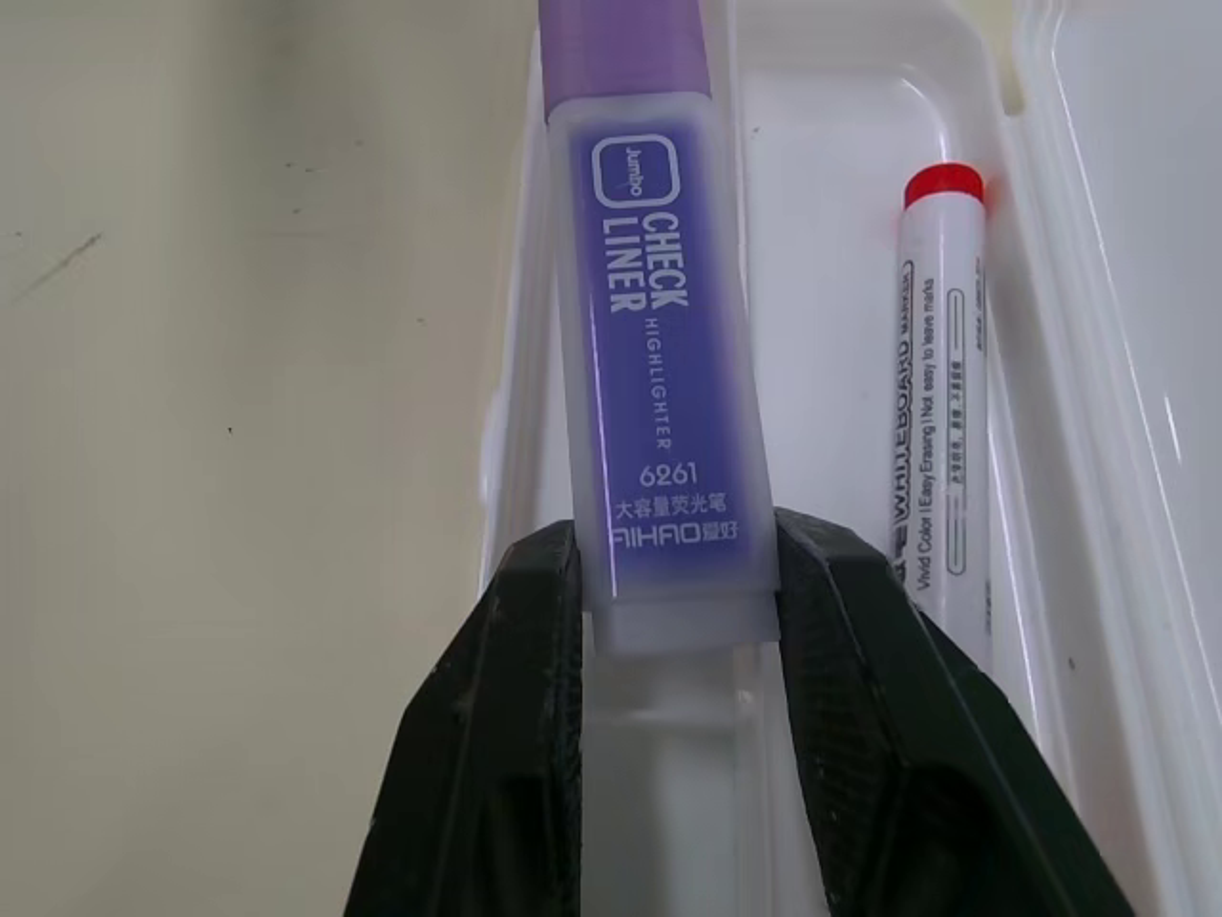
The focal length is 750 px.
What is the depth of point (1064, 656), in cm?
12.8
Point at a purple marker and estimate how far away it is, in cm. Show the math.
Location: (673, 497)
Edge pixels: (562, 331), (744, 309)
Size in pixels = sqrt((744 - 562)^2 + (331 - 309)^2) = 183 px
True size ≈ 2.4 cm
Distance = focal length * true size / size in pixels = 750 * 2.4 / 183 = 9.8 cm
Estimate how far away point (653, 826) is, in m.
0.119
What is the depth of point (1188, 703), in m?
0.115
